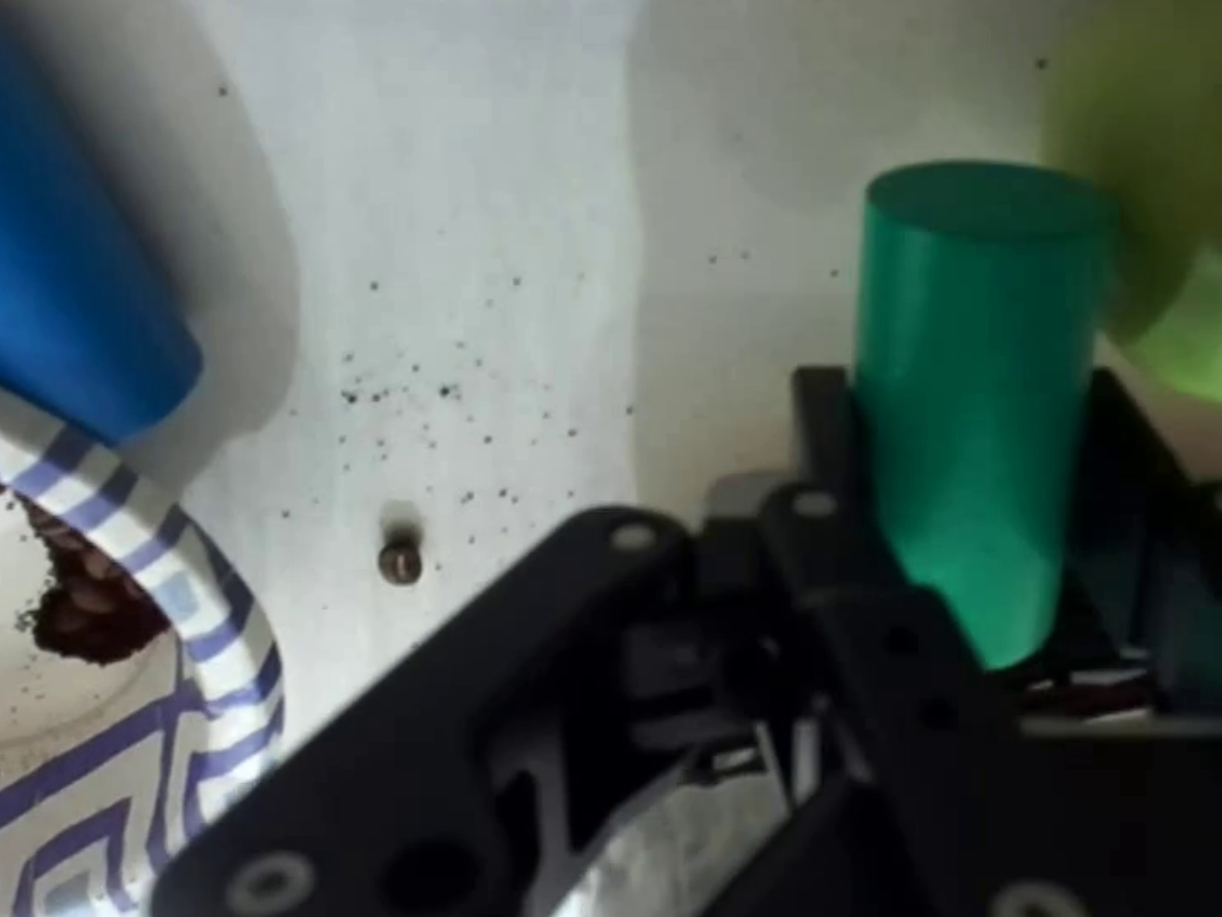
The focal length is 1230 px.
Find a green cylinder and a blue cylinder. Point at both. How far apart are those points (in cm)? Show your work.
Green cylinder: pixel (977, 301), depth ≈ 14.0 cm
Blue cylinder: pixel (4, 225), depth ≈ 16.5 cm
Offset across the image ≈ 12.6 cm
Depth offset = 16.5 − 14.0 = 2.5 cm
Total distance = √(offset across the image² + depth offset²) = √(12.6² + 2.5²) = 12.8 cm
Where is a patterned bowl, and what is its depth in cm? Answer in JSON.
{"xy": [222, 637], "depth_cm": 19.6}
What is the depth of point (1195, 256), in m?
0.158
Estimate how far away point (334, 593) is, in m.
0.245
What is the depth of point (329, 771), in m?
0.089
